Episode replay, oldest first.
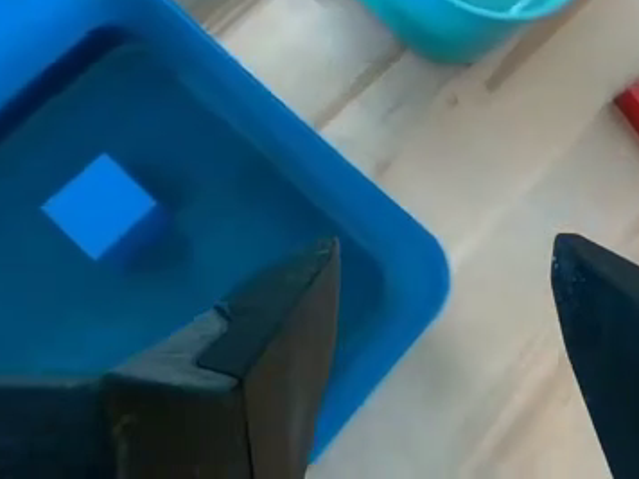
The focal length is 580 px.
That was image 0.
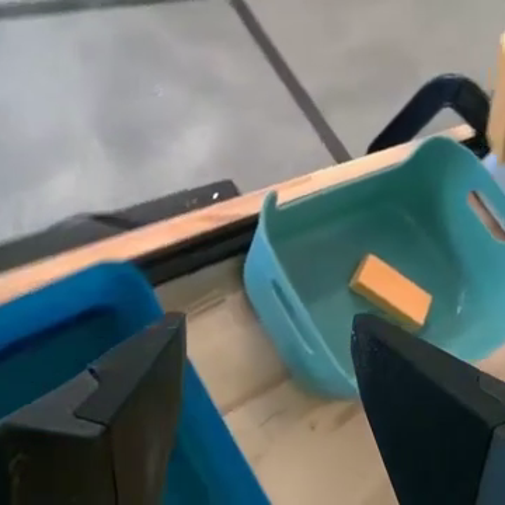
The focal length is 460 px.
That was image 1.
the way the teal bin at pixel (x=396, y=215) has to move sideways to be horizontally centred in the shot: left.
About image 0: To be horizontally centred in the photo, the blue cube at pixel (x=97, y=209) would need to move right.
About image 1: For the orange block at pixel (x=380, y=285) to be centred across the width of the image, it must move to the left.
